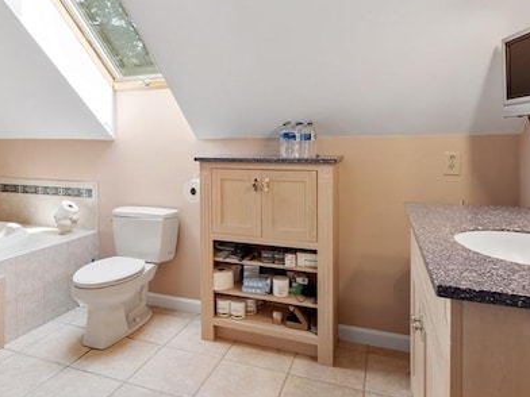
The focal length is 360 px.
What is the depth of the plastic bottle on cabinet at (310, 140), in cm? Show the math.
Endpoints: (308, 122), (311, 158)
Physical size ≈ 21.6 cm
Size in pixels = √((311 - 308)² + (158 - 122)²) = 36 px
Depth = focal length · physical size / size in pixels = 360 · 21.6 / 36 = 216.0 cm
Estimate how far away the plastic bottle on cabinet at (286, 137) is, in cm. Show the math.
Endpoints: (287, 121), (287, 158)
Physical size ≈ 21.9 cm
Size in pixels = 158 - 121 = 37 px
Depth = focal length · physical size / size in pixels = 360 · 21.9 / 37 = 213.1 cm
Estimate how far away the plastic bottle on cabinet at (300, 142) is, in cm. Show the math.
Endpoints: (300, 121), (299, 158)
Physical size ≈ 21.7 cm
Size in pixels = √((300 - 299)² + (158 - 121)²) = 37 px
Depth = focal length · physical size / size in pixels = 360 · 21.7 / 37 = 211.1 cm
